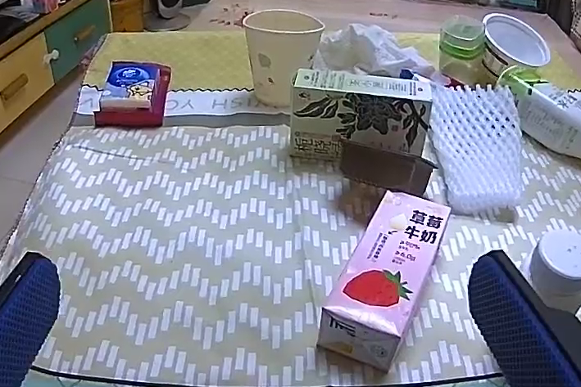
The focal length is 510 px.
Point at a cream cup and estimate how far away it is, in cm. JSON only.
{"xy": [283, 54], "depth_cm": 48.7}
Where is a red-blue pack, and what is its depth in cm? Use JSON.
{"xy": [133, 95], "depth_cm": 48.6}
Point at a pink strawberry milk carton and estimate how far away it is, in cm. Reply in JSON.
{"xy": [375, 279], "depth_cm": 28.1}
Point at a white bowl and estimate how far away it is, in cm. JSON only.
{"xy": [517, 50], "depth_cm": 54.0}
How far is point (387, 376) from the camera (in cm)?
26.2
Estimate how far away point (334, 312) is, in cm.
26.2
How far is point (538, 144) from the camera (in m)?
0.457
